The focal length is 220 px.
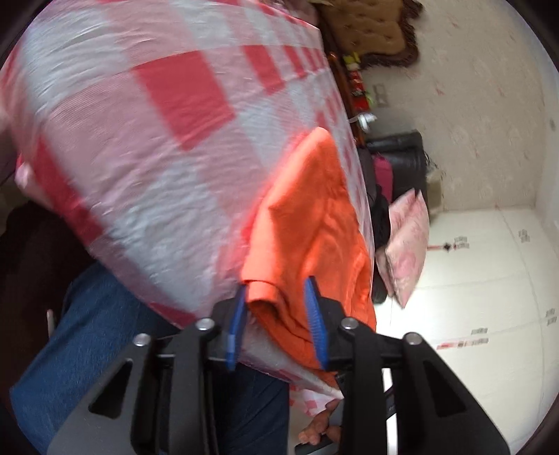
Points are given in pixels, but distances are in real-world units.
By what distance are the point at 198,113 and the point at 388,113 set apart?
1.613 meters

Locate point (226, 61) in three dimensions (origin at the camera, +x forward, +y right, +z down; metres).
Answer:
(0.112, -0.036, -0.117)

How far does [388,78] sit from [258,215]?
1.577m

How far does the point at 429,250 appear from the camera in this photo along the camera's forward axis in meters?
1.380

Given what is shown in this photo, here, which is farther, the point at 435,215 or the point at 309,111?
the point at 435,215

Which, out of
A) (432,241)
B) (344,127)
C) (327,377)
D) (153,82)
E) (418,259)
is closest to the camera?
(153,82)

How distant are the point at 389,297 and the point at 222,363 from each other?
1.481m

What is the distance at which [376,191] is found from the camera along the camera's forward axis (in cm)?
100.5

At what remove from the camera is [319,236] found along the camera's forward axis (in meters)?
0.203

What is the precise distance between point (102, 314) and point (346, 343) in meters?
0.179

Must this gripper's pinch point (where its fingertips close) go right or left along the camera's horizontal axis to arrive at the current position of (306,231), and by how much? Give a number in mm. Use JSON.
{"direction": "right", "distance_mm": 24}

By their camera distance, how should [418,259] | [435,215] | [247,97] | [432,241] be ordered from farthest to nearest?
1. [435,215]
2. [432,241]
3. [418,259]
4. [247,97]

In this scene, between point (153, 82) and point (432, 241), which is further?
point (432, 241)

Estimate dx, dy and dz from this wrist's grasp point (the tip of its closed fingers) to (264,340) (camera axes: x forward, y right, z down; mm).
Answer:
(2, -9, 39)

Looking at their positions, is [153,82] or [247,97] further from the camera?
[247,97]

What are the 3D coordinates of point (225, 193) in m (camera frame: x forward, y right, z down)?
(0.115, -0.029, -0.020)

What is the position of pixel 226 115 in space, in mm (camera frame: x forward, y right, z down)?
(115, -32, -70)

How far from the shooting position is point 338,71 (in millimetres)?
835

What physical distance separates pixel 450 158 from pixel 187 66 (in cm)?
189.2

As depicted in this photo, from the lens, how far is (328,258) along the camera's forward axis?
0.218 metres

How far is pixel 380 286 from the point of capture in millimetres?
1186

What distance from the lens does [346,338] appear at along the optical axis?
74 millimetres

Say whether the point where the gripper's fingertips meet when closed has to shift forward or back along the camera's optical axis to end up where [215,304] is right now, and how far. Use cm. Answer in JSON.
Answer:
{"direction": "back", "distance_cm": 3.5}

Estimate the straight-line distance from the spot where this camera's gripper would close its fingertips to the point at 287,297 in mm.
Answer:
9

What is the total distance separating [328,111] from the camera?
33.2 cm

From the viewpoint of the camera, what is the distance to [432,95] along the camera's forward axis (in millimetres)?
997

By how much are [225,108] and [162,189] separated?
0.068 meters
